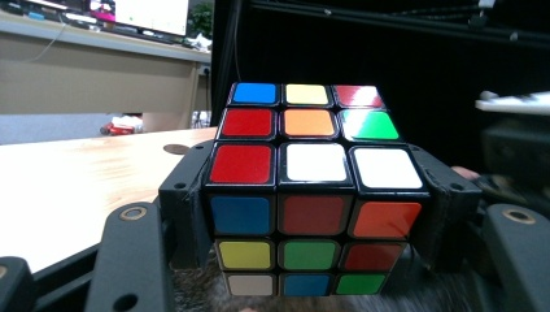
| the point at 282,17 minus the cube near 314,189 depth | 1299 mm |
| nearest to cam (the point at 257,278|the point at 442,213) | the point at 442,213 |
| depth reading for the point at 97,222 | 274 mm |
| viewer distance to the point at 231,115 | 98 mm |
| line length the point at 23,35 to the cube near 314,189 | 1567 mm |
